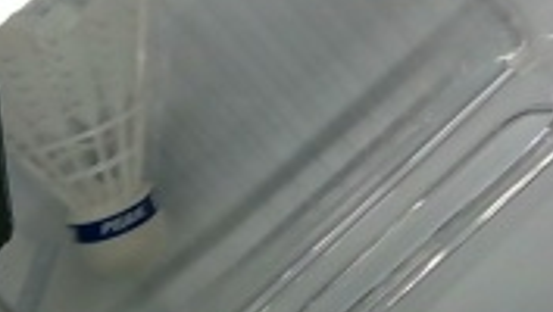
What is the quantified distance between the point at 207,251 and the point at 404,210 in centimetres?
6.4

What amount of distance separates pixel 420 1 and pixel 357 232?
3.05 inches

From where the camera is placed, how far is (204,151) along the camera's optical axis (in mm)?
217

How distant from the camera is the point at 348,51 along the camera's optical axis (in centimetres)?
21.7

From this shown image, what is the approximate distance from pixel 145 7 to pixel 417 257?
118 millimetres

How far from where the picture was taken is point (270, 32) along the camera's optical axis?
0.22 m

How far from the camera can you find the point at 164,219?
21.6 centimetres

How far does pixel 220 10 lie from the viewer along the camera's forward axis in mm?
215

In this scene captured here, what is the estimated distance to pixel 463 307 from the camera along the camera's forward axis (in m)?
0.22

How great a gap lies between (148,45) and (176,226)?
58 mm

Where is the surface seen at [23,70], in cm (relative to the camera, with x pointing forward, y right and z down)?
(20.7, -7.8, -2.7)

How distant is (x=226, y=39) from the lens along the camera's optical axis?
21.5 centimetres

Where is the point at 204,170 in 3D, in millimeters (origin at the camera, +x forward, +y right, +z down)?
(217, -23, 4)

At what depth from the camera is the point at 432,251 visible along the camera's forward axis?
0.730ft

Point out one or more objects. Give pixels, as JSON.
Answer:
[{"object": "white shuttlecock", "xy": [92, 132]}]
